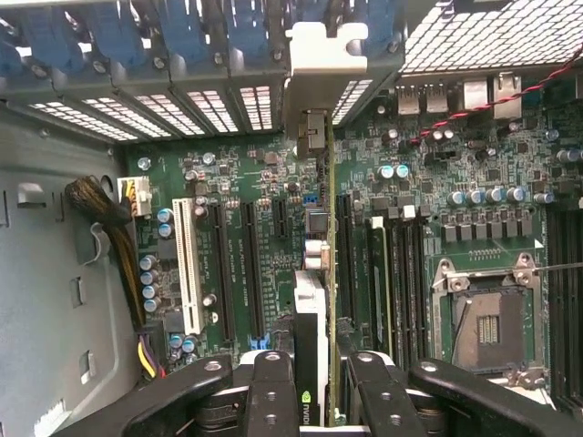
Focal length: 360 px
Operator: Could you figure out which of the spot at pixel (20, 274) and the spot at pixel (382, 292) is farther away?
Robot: the spot at pixel (382, 292)
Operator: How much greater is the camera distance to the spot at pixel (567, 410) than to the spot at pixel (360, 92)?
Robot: 9 centimeters
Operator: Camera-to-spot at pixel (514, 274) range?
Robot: 24 centimeters
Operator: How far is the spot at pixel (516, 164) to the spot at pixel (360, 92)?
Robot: 15 centimeters
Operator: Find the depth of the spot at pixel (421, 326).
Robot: 24 centimeters
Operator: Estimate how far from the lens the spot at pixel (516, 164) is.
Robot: 24 centimeters
